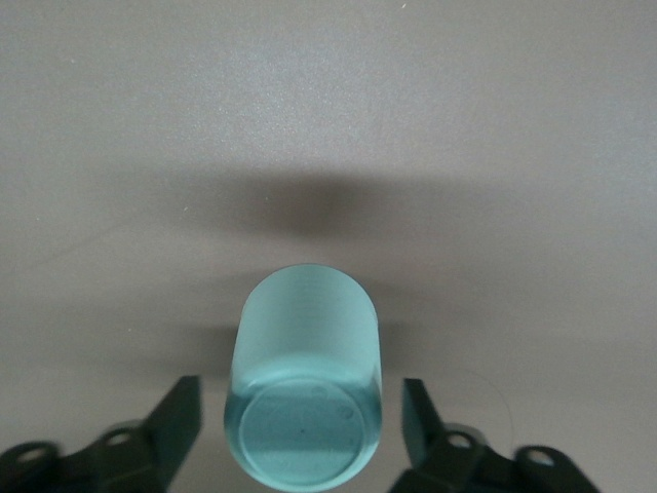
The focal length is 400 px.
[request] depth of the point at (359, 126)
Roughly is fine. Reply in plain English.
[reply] It's roughly 19 cm from the lens.
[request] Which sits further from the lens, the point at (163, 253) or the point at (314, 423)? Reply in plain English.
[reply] That would be the point at (163, 253).
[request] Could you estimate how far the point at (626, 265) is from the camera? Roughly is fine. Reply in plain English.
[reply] Roughly 22 cm.
